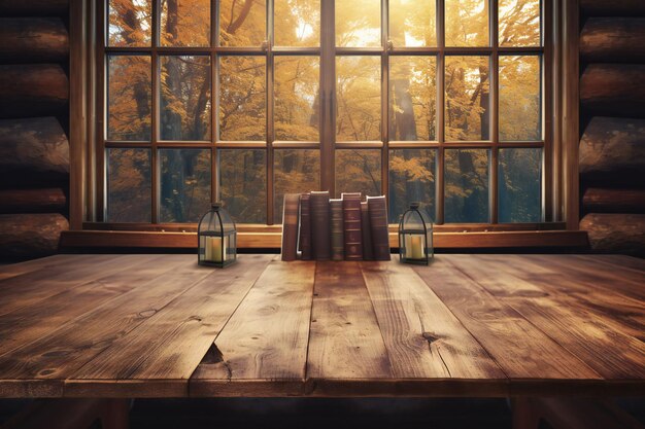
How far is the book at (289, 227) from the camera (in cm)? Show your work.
Opposite edges: (292, 193), (288, 261)
Actual size ≈ 29.5 cm
Apparent size = sqrt((292 - 288)^2 + (261 - 193)^2) = 68 px
Focal length ≈ 410 px
Distance from the camera = focal length * actual size / apparent size = 410 * 29.5 / 68 = 177.9 cm
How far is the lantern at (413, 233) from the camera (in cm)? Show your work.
Opposite edges: (414, 202), (416, 263)
Actual size ≈ 25.6 cm
Apparent size = sqrt((416 - 414)^2 + (263 - 202)^2) = 61 px
Distance from the camera = focal length * actual size / apparent size = 410 * 25.6 / 61 = 172.1 cm
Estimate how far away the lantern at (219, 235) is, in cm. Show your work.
Opposite edges: (217, 203), (216, 266)
Actual size ≈ 25.9 cm
Apparent size = sqrt((217 - 216)^2 + (266 - 203)^2) = 63 px
Distance from the camera = focal length * actual size / apparent size = 410 * 25.9 / 63 = 168.6 cm
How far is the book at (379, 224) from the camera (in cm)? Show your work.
Opposite edges: (377, 196), (381, 261)
Actual size ≈ 27.9 cm
Apparent size = sqrt((381 - 377)^2 + (261 - 196)^2) = 65 px
Distance from the camera = focal length * actual size / apparent size = 410 * 27.9 / 65 = 176.0 cm
